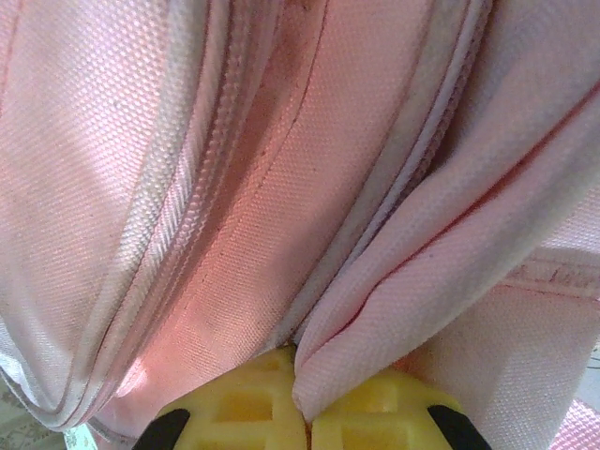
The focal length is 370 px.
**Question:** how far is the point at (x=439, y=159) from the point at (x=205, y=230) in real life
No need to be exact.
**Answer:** 5cm

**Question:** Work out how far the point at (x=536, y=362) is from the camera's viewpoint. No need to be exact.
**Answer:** 7cm

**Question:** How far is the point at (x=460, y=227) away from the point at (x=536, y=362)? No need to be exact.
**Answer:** 4cm

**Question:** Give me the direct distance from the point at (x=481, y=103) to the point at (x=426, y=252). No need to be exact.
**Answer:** 3cm

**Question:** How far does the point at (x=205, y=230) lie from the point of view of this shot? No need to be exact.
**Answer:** 8cm

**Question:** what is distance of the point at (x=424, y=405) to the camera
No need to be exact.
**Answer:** 6cm

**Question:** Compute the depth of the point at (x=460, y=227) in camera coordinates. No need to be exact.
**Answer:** 6cm

